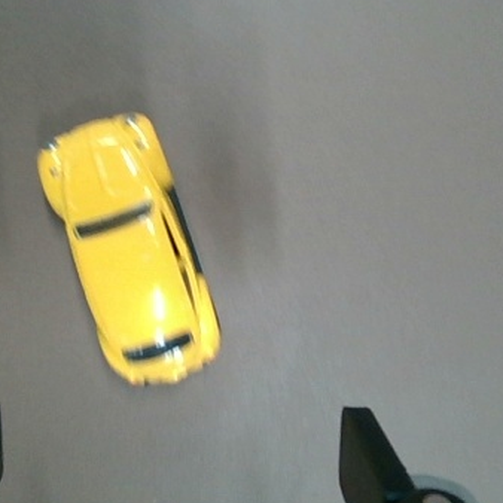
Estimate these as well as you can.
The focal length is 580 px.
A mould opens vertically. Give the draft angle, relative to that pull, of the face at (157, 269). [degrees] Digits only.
83

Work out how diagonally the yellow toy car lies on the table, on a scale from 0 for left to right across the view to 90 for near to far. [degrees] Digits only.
71

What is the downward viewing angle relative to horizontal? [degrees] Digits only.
79

